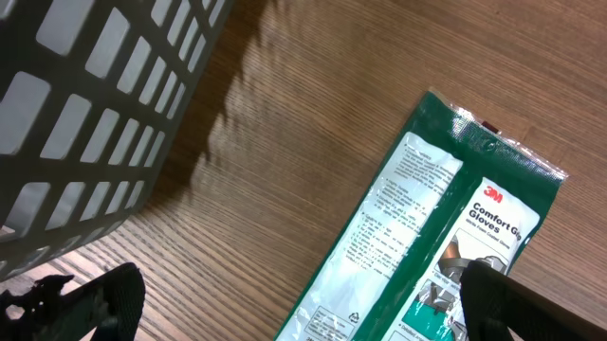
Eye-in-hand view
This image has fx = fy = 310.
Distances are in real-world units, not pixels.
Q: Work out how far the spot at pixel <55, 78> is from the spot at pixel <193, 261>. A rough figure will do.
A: 18 cm.
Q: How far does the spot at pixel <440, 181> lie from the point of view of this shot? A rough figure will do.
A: 25 cm.
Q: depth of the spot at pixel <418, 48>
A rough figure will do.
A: 27 cm.
